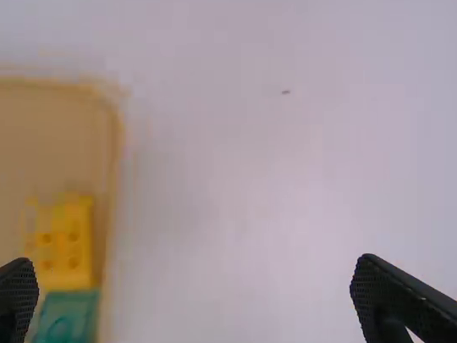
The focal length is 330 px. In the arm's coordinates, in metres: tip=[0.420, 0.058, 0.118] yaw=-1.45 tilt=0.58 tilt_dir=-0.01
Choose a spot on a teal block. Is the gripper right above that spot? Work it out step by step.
Teal block: pixel (64, 321)
Going straight down, the gripper lands at: (178, 226)
Offset right in the image ≈ -0.073 m
Offset up in the image ≈ -0.057 m
Image right, in the arm's axes = (cos(yaw), sin(yaw)) = (cos(-1.45), sin(-1.45)) = (0.121, -0.993)
Image up, in the arm's axes = (-sin(yaw), cos(yaw)) = (0.993, 0.121)
Move = offset right × image right + offset up × image up = -0.073 × (0.121, -0.993) + (-0.057) × (0.993, 0.121) = (-0.065, 0.066) m
Target = tip + move = (0.420, 0.058) + (-0.065, 0.066) = (0.355, 0.124) m
Length of the move = √((-0.065)² + 0.066²) = 0.093 m
Lined up (within 0.02 m)? 0.093 ≥ 0.02, so no
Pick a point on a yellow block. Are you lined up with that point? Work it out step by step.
Yellow block: pixel (69, 240)
Going straight down, the gripper lands at: (178, 226)
Offset right in the image ≈ -0.071 m
Offset up in the image ≈ -0.005 m
Image right, in the arm's axes = (cos(yaw), sin(yaw)) = (cos(-1.45), sin(-1.45)) = (0.121, -0.993)
Image up, in the arm's axes = (-sin(yaw), cos(yaw)) = (0.993, 0.121)
Move = offset right × image right + offset up × image up = -0.071 × (0.121, -0.993) + (-0.005) × (0.993, 0.121) = (-0.014, 0.070) m
Target = tip + move = (0.420, 0.058) + (-0.014, 0.070) = (0.406, 0.128) m
Length of the move = √((-0.014)² + 0.070²) = 0.071 m
Lined up (within 0.02 m)? 0.071 ≥ 0.02, so no
